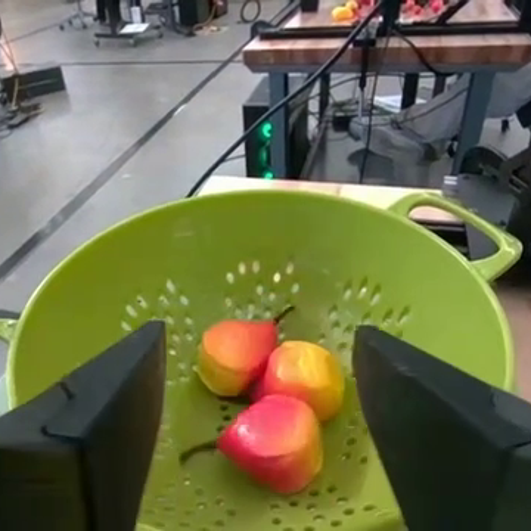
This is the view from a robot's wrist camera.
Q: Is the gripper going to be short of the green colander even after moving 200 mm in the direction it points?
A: Nope.
